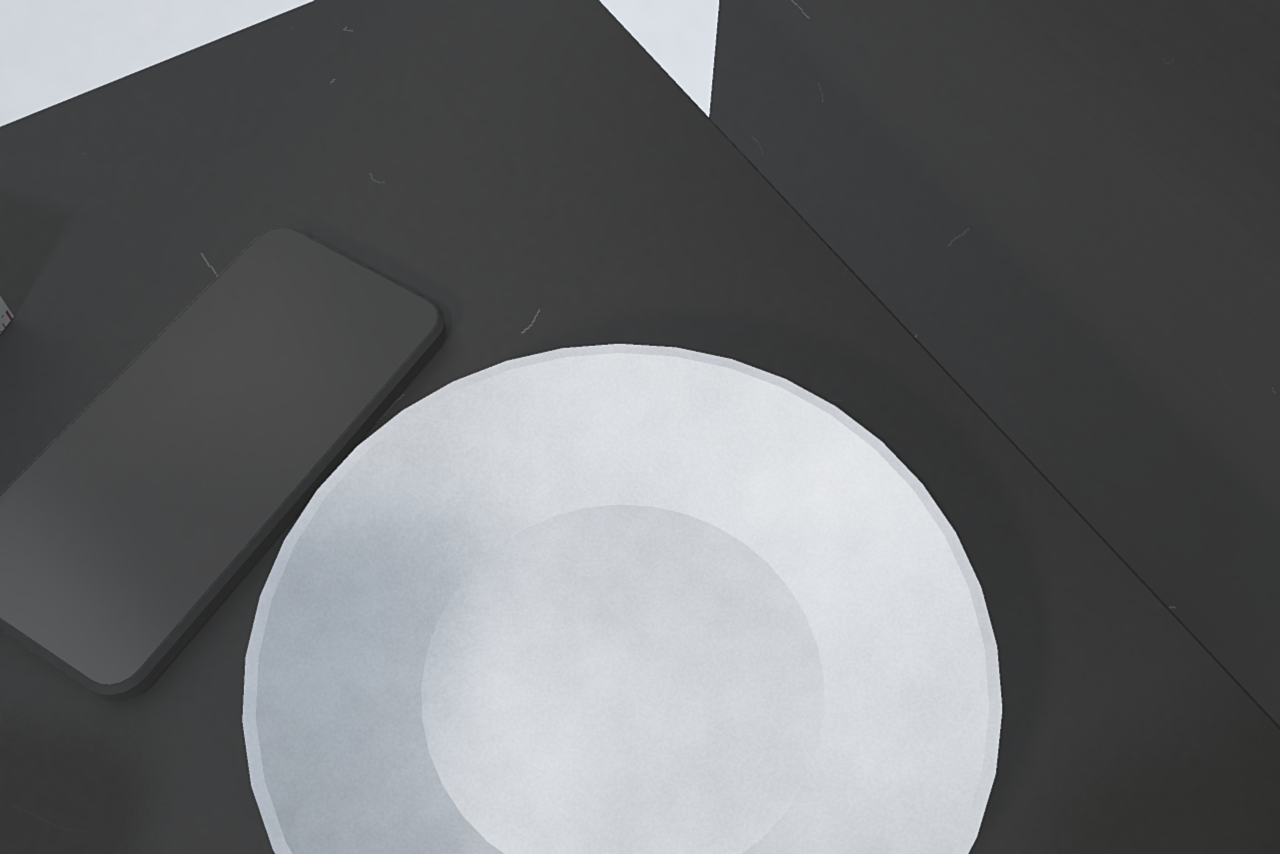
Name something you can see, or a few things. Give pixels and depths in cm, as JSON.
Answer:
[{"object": "plate", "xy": [622, 628], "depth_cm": 33.2}]

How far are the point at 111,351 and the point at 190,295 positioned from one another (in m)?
0.028

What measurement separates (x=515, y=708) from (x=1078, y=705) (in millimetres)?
142

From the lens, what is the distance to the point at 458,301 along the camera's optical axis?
0.390 metres

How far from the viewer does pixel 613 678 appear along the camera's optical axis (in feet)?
1.067

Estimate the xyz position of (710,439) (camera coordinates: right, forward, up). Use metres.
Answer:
(0.019, 0.351, -0.003)

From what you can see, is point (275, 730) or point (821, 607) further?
point (821, 607)

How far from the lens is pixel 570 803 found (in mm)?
309

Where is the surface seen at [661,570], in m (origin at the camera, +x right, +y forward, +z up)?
(0.006, 0.341, -0.038)

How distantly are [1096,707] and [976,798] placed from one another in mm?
56

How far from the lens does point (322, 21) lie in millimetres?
452

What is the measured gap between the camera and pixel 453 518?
0.342 metres

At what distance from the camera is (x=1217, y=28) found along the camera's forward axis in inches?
14.72

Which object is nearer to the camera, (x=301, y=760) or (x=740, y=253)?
(x=301, y=760)

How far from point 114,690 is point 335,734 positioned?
59 mm

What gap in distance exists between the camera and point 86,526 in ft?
1.115

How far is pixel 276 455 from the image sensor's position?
0.352 meters

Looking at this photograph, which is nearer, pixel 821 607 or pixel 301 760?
pixel 301 760
